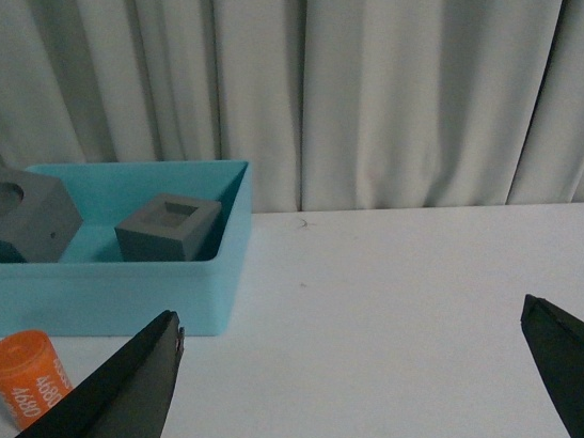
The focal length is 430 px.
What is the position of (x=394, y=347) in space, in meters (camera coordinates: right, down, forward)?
(0.105, 0.132, 0.434)

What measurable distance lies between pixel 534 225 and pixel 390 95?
291mm

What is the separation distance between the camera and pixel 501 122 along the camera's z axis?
1.932 ft

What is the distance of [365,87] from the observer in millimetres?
547

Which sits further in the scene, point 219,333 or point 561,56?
point 561,56

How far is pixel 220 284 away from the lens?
1.368 ft

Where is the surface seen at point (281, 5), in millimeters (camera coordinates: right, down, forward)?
(-13, -257, 510)

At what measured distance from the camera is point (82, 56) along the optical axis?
0.554 meters

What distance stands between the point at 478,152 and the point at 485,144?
0.53 inches

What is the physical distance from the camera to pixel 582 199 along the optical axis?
26.51 inches

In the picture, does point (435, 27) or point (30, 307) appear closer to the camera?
point (30, 307)

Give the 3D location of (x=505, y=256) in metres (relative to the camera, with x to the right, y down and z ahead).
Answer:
(0.283, 0.050, 0.557)

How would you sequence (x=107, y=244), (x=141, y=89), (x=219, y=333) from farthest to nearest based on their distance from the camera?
(x=107, y=244) > (x=141, y=89) > (x=219, y=333)

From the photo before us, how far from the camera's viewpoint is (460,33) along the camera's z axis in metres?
0.535

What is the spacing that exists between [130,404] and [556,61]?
25.22 inches

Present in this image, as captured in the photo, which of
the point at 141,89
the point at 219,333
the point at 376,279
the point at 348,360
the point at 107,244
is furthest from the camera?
the point at 107,244

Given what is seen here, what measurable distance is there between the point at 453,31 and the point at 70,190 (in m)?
0.568

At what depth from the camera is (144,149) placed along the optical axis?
0.609m

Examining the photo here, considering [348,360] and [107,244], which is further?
[107,244]

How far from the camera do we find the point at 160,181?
0.604 metres

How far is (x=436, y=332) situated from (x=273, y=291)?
0.190 meters

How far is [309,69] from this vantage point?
1.757 ft

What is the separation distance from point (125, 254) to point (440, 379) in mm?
369
